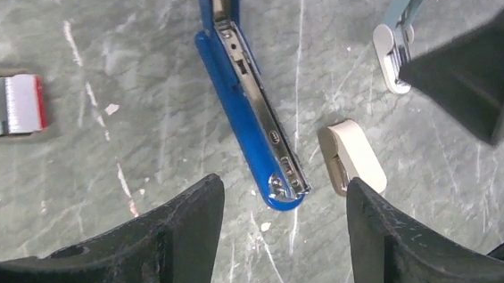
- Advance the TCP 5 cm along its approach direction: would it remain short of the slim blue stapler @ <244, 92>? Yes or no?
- Yes
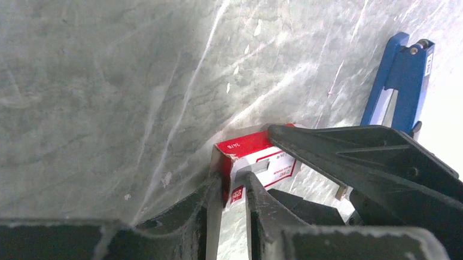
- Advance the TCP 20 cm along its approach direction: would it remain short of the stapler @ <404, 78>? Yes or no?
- No
